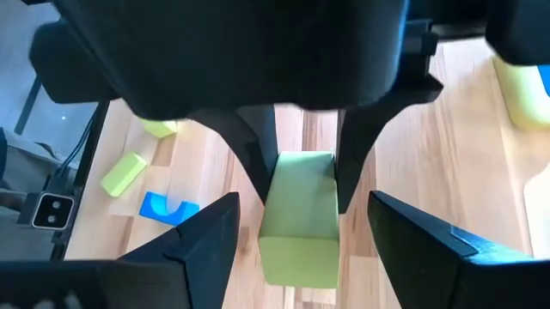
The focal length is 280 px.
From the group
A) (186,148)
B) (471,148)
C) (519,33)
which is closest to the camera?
(519,33)

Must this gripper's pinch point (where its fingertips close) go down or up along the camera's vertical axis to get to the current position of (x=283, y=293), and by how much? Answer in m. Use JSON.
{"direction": "down", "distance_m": 0.134}

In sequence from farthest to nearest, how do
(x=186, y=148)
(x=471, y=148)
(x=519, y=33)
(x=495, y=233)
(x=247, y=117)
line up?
(x=186, y=148) > (x=471, y=148) > (x=495, y=233) > (x=247, y=117) > (x=519, y=33)

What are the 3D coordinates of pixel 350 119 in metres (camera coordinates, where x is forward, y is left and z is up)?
(0.105, -0.026, 0.013)

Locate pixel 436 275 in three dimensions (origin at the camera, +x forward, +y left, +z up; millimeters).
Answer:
(66, -38, -29)

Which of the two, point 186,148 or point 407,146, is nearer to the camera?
point 407,146

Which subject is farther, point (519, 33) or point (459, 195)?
point (459, 195)

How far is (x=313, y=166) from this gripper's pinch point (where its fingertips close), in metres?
0.029

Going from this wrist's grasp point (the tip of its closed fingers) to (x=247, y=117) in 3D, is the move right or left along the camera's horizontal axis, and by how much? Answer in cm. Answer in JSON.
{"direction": "left", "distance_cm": 2.2}

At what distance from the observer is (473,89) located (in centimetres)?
33.1

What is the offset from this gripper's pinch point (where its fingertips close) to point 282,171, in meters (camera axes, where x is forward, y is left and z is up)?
(0.024, 0.010, 0.011)

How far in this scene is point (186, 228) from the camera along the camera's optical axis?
73 millimetres

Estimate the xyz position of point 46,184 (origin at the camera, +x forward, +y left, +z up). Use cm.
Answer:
(38.3, 32.6, -4.1)

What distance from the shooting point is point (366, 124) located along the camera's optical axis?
108 mm

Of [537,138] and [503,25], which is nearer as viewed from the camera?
[503,25]

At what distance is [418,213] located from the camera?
0.084 m

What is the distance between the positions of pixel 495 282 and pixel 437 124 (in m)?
0.319

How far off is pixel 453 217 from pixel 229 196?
0.285 metres

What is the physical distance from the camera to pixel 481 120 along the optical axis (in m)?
0.319

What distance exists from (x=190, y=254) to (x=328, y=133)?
0.304 m

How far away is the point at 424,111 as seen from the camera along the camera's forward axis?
13.19 inches

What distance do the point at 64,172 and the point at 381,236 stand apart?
45.1 centimetres

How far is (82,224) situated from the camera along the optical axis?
0.382 m

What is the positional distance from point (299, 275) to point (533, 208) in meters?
0.303

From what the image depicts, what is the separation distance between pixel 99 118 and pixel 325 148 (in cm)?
35.8

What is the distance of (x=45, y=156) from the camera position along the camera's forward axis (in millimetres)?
412

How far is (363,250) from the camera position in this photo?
30.2 centimetres
